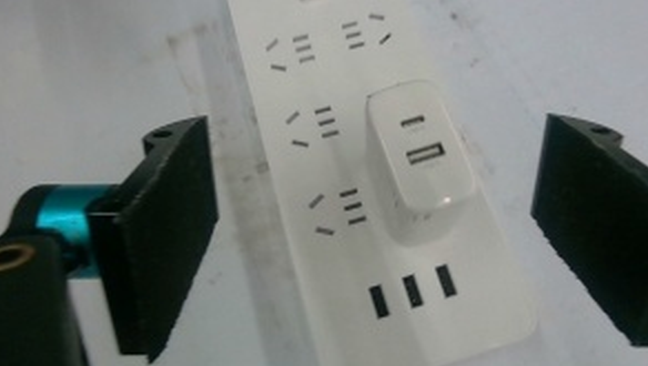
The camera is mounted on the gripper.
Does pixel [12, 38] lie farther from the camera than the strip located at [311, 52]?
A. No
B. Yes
B

